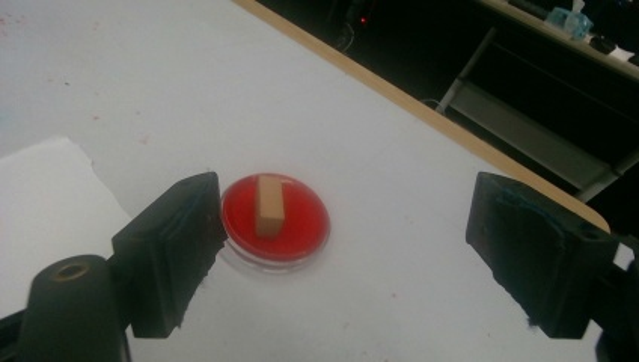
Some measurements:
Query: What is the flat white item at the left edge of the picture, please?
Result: A sheet of paper
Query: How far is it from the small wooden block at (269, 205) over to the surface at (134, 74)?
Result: 22.0 centimetres
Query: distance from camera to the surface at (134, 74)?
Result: 31.5 centimetres
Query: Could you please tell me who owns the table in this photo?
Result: I can't tell who owns the table from the photo.
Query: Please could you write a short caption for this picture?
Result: Wooden block on a red disc between gripper jaws
